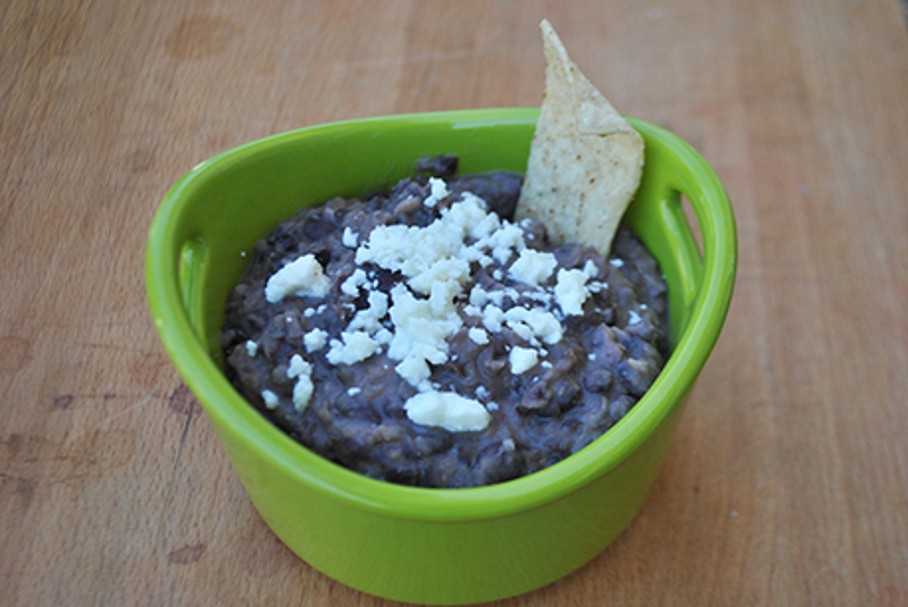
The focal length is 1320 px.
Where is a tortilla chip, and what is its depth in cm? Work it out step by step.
Pixel: (578, 157)
Opposite edges: (546, 20), (590, 246)
Apparent size = √((590 − 546)² + (246 − 20)²) = 230 px
Real size ≈ 5.6 cm
Depth = focal length × real size ÷ apparent size = 1320 × 5.6 ÷ 230 = 32.1 cm
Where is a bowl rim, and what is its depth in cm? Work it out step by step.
Pixel: (440, 497)
Opposite edges: (163, 343), (713, 346)
Apparent size = √((713 − 163)² + (346 − 343)²) = 550 px
Real size ≈ 10.9 cm
Depth = focal length × real size ÷ apparent size = 1320 × 10.9 ÷ 550 = 26.2 cm
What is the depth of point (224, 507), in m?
0.307
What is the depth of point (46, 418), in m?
0.313
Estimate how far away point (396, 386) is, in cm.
27.4
